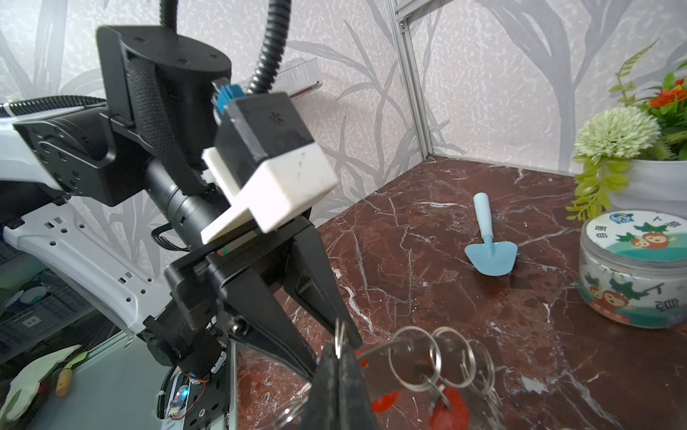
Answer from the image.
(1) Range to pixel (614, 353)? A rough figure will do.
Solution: 10 in
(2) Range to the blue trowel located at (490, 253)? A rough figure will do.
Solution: 16 in
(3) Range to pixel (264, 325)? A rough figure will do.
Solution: 5 in
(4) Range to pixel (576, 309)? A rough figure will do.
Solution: 11 in
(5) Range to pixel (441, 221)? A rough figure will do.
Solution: 20 in
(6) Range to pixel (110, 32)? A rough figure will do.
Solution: 5 in
